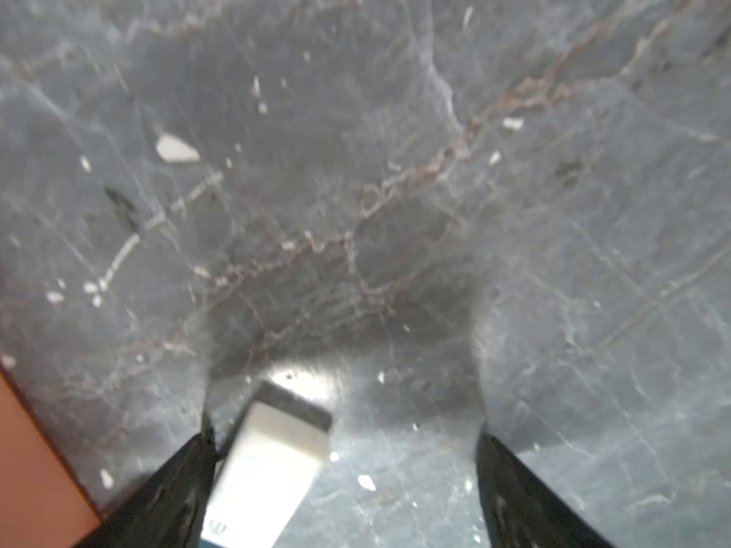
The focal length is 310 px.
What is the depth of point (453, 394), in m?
0.092
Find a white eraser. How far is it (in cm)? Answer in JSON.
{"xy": [279, 453], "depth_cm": 8.8}
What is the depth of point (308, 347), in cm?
8.6
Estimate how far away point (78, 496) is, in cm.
10.1
